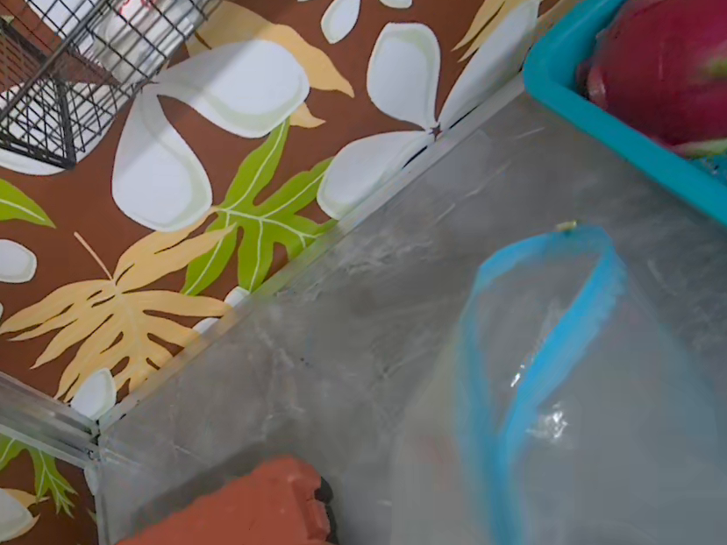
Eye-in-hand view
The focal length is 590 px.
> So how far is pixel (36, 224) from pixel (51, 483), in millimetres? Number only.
272
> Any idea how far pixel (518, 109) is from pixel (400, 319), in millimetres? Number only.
188
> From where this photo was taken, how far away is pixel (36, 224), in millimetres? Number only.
449
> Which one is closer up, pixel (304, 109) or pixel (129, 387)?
pixel (304, 109)
